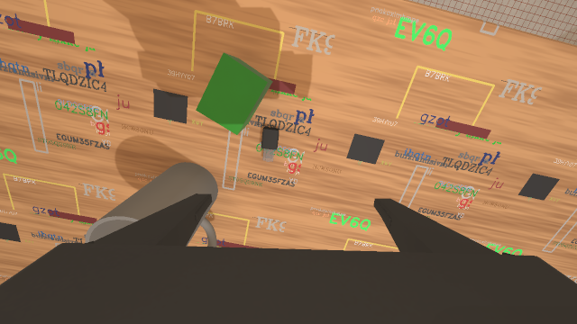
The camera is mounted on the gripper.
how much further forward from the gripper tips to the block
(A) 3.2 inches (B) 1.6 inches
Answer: A
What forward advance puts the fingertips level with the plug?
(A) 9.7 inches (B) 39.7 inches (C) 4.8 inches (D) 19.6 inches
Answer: C
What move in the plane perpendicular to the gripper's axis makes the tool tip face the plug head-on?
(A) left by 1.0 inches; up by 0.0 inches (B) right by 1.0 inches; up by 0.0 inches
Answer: A
